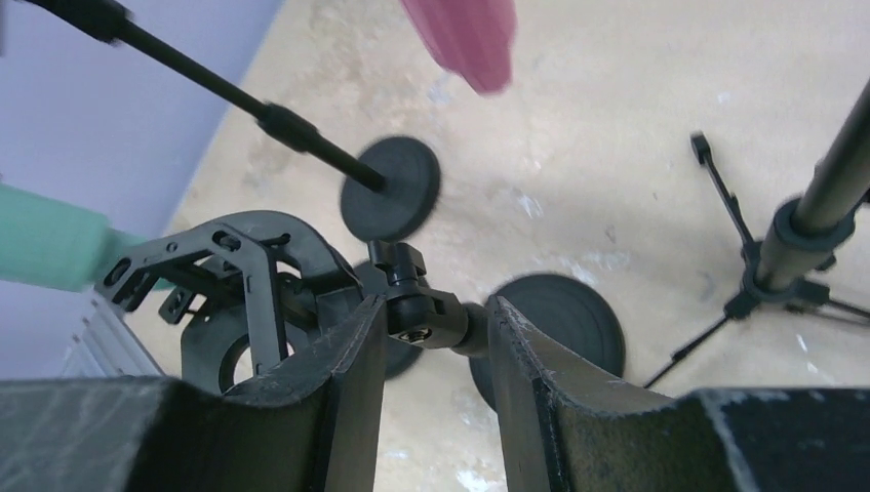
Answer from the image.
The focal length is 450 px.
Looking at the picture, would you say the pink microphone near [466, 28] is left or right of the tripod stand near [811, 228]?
left
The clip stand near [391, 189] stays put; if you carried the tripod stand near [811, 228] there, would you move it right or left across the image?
left
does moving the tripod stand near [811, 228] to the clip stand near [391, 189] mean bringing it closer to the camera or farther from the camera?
farther
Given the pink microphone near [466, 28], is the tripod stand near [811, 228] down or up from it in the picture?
down
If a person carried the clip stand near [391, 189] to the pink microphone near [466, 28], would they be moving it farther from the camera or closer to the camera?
closer
